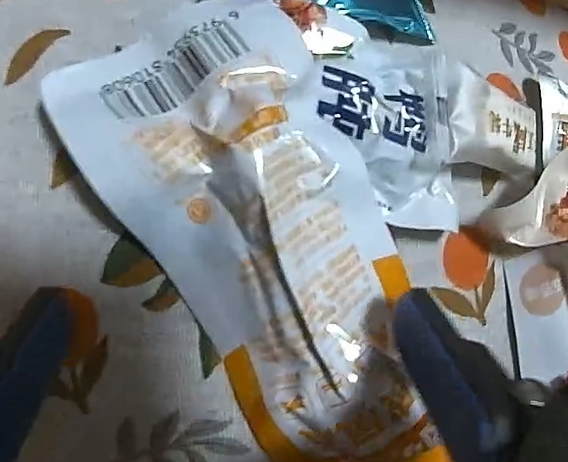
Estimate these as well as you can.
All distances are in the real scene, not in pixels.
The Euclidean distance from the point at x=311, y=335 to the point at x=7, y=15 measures 13.2 cm.
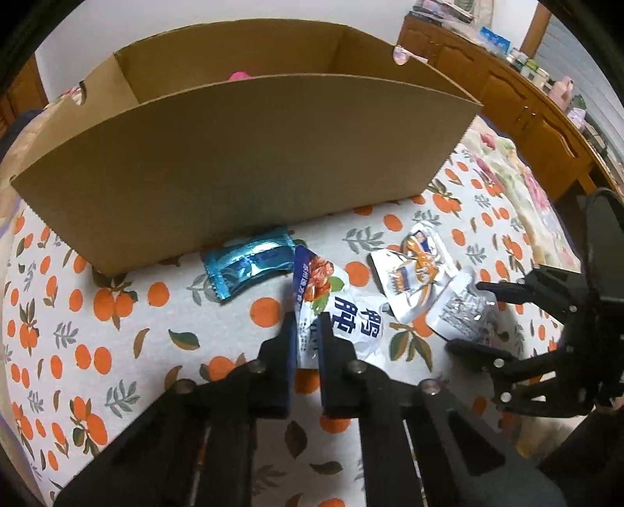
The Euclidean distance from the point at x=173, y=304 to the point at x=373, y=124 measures 17.3 cm.
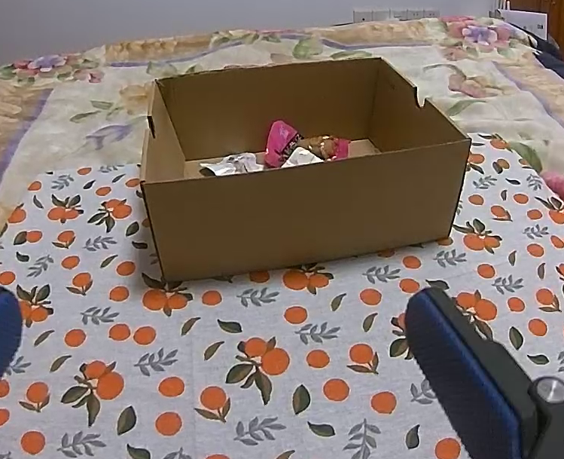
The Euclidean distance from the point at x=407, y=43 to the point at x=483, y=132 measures 46.5 cm.
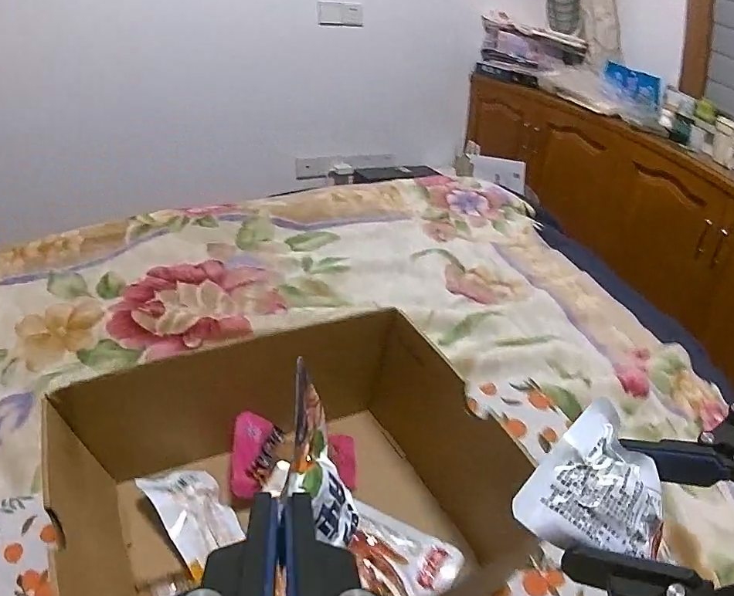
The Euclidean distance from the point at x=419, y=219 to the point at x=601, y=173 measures 86.6 cm.
